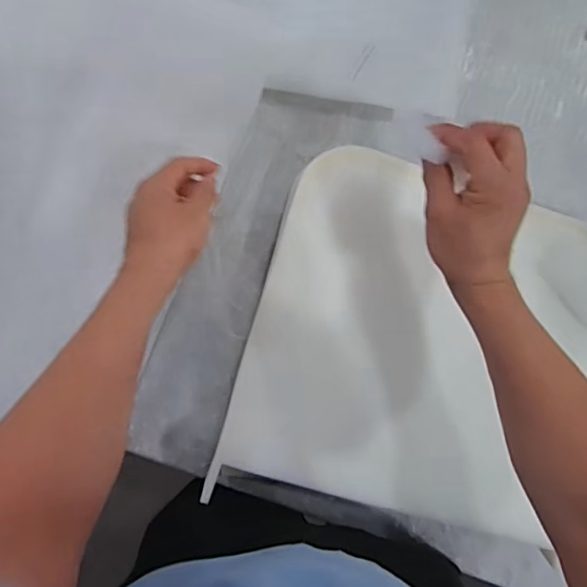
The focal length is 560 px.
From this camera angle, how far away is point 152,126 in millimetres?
637

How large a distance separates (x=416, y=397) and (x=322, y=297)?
0.180 meters

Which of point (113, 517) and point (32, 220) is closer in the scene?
point (32, 220)

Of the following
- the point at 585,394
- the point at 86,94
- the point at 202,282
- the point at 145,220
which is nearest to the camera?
the point at 585,394

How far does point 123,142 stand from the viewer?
63.1cm

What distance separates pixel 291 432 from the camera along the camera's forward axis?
2.116ft

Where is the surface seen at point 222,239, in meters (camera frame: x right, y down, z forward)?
(-0.086, -0.067, 0.688)

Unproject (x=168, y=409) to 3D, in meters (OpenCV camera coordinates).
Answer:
(-0.155, 0.145, 0.714)

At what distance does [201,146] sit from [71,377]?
0.338m

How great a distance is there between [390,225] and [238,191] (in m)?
0.188

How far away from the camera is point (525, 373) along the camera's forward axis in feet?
1.445

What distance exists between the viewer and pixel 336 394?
0.655 metres

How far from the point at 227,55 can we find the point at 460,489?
59.8 centimetres

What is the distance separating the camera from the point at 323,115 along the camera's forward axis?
66.6 centimetres

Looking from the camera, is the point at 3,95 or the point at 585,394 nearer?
the point at 585,394

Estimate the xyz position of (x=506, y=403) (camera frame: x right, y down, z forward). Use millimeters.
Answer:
(178, 92, 456)

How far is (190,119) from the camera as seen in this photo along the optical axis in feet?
2.125

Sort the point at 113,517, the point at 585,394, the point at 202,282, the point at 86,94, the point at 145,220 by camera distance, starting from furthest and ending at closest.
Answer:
the point at 113,517
the point at 202,282
the point at 86,94
the point at 145,220
the point at 585,394

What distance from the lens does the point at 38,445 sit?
38.5 centimetres

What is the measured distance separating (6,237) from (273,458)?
39.2cm

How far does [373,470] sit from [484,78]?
0.502m

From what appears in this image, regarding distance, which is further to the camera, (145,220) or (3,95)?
(3,95)

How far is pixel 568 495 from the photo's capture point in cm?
41.2
